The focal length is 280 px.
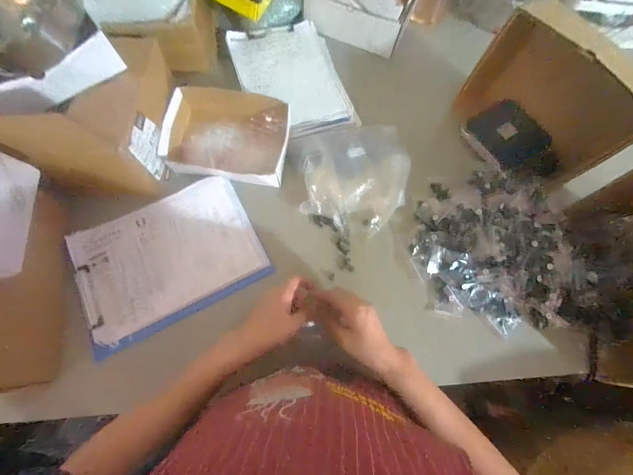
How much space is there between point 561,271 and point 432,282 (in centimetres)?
22.0

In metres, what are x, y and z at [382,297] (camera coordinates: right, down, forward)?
(0.119, 0.108, 0.508)

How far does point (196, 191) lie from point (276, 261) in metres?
0.21

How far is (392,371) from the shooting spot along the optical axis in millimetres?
366

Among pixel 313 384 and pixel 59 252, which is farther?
pixel 59 252

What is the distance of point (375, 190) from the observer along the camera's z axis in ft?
1.73

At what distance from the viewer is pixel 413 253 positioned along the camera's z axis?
53.1 cm

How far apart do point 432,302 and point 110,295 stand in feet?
1.82

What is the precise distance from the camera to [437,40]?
0.75 meters

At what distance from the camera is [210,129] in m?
0.58

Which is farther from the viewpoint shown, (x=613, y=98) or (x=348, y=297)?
(x=613, y=98)

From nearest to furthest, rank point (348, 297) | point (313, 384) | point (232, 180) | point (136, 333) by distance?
1. point (313, 384)
2. point (348, 297)
3. point (136, 333)
4. point (232, 180)

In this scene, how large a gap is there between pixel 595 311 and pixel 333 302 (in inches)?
18.21

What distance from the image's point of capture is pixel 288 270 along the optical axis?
0.51m

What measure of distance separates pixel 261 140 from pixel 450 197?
0.40 metres

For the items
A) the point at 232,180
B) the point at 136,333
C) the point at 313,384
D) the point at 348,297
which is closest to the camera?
the point at 313,384

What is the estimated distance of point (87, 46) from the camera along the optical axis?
1.390 ft

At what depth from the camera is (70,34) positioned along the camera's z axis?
41.2 centimetres

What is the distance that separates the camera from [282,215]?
549 millimetres

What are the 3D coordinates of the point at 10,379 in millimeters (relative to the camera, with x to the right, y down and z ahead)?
(-423, 196, 385)

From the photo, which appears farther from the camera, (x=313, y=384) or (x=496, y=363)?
(x=496, y=363)

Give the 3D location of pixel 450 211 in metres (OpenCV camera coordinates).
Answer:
(0.256, -0.050, 0.534)

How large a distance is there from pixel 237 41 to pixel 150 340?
67.1cm
